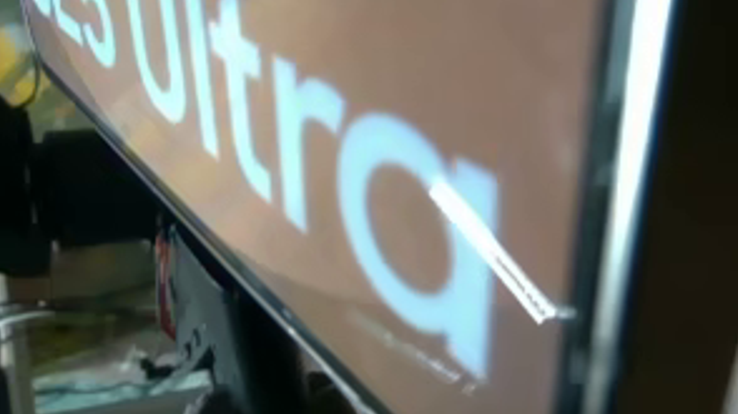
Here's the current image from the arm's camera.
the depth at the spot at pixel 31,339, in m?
Roughly 1.521 m.
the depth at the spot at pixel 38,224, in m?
Roughly 0.381 m.
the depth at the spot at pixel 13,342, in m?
Roughly 1.464 m.
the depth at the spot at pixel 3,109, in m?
Roughly 0.375 m.
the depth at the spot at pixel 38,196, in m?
Roughly 0.381 m.
